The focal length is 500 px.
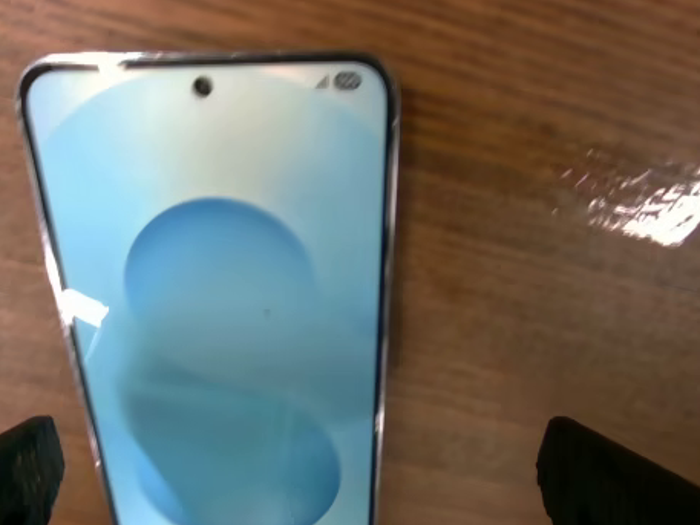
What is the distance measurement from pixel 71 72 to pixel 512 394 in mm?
121

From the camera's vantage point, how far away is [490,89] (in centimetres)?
10.1

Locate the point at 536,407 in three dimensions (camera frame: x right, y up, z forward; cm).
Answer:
(4.8, -3.7, 13.1)

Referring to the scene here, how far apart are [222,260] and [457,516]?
102mm

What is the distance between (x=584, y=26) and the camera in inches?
3.88

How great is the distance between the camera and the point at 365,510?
5.08 inches

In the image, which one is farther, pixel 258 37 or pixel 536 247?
pixel 536 247

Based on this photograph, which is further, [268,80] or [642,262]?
[642,262]

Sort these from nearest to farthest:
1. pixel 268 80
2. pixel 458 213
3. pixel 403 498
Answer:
1. pixel 268 80
2. pixel 458 213
3. pixel 403 498

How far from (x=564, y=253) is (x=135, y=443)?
11.0cm

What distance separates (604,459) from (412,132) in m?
0.07

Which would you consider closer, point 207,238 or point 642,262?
point 207,238

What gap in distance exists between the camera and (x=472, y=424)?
0.13 meters

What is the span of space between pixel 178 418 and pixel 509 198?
0.09 meters

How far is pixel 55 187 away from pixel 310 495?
0.307ft

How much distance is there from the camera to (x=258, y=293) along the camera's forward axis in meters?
0.10

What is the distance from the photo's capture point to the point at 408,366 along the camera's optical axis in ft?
0.41

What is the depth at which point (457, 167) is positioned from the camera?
0.348 ft

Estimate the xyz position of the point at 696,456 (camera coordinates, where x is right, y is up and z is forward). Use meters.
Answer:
(0.093, -0.053, 0.141)

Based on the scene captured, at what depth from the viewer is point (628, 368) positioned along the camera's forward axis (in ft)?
0.42

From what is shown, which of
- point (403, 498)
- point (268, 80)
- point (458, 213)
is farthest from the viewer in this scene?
point (403, 498)

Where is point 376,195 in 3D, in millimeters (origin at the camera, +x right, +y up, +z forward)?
(5, 13, 98)

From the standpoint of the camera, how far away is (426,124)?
0.10 m
